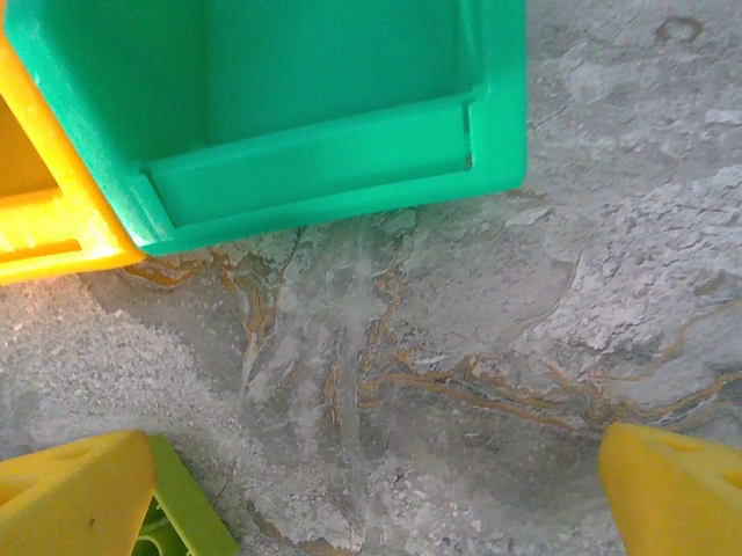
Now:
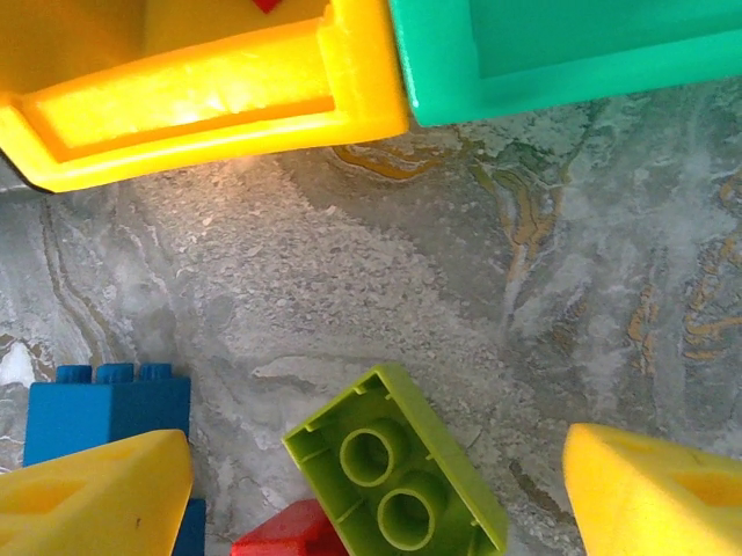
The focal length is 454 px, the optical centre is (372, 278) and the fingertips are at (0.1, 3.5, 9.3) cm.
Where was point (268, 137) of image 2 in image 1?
[39, 268]
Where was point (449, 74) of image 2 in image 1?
[153, 226]
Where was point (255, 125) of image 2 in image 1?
[30, 260]
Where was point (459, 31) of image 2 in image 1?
[149, 200]
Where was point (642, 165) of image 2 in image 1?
[331, 268]
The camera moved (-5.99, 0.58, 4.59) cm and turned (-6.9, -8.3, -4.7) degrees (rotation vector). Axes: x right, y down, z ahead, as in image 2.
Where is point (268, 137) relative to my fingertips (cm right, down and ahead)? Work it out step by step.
In image 1: (39, 268)
Lens distortion: small
With the camera's turn undone = (39, 268) rotated by (6.9, 8.3, 4.7) degrees = (131, 193)
Shift in x = 131 - 268 = -137 px
Pixels from centre = 131 - 372 = -241 px
Depth = (focal length * move right - pixels from centre * move ahead) / shift = (454 * (-5.99) - (-241) * 4.59) / (-137) = (-2719.46 - (-1106.19)) / (-137) = -1613.27 / (-137) = 11.8 cm
Right of the camera = (x - centre x) * depth / focal length = (268 - 372) * 11.8 / 454 = -2.7 cm
Down from the camera = (y - centre y) * depth / focal length = (137 - 278) * 11.8 / 454 = -3.7 cm
Offset = (right, down, depth) - fingertips = (-2.7, -3.7, 11.8) - (0.1, 3.5, 9.3) = (-2.8, -7.2, 2.5) cm
Would the fingertips close on that exact spot? no
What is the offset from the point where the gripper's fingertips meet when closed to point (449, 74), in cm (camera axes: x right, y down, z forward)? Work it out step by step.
In image 1: (153, 226)
Lens distortion: small
With the camera's turn undone = (153, 226) rotated by (6.9, 8.3, 4.7) degrees = (232, 159)
Shift in x = 232 - 449 = -217 px
Pixels from centre = 232 - 372 = -140 px
Depth = (focal length * move right - pixels from centre * move ahead) / shift = (454 * (-5.99) - (-140) * 4.59) / (-217) = (-2719.46 - (-642.6)) / (-217) = -2076.86 / (-217) = 9.6 cm
Right of the camera = (x - centre x) * depth / focal length = (449 - 372) * 9.6 / 454 = 1.6 cm
Down from the camera = (y - centre y) * depth / focal length = (74 - 278) * 9.6 / 454 = -4.3 cm
Offset = (right, down, depth) - fingertips = (1.6, -4.3, 9.6) - (0.1, 3.5, 9.3) = (1.5, -7.8, 0.3) cm
Would the fingertips close on that exact spot? no
